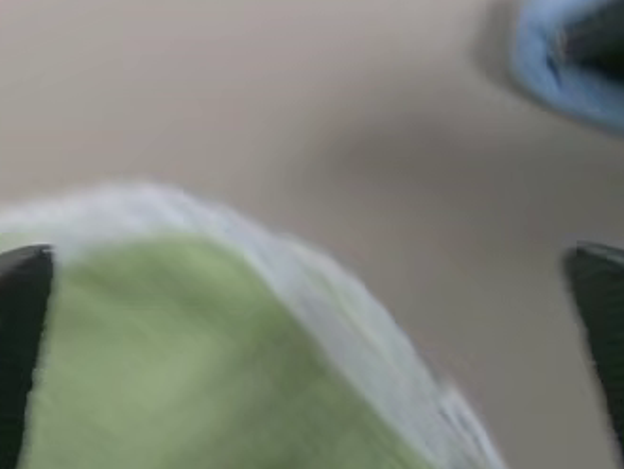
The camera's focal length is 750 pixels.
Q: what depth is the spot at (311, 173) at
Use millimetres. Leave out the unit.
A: 250
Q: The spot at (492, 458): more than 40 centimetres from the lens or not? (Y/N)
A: N
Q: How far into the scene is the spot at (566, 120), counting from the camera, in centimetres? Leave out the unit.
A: 32.0
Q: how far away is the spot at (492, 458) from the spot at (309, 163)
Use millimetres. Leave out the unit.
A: 116
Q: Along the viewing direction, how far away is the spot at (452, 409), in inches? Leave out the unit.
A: 7.3
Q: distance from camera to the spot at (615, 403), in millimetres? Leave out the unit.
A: 96
